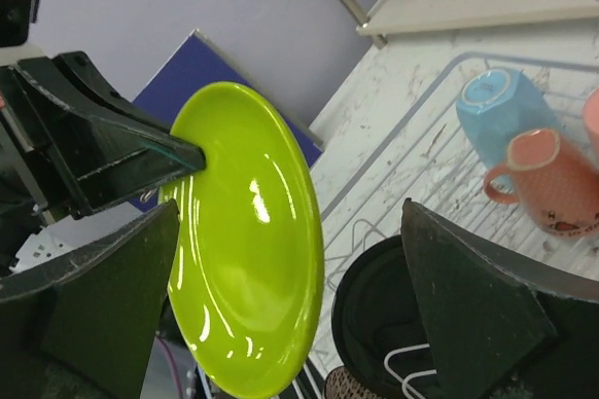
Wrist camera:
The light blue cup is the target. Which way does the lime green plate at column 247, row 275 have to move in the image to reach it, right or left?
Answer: right
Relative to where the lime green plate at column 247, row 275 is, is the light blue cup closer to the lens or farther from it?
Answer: farther
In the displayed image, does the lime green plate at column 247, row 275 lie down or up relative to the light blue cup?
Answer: down
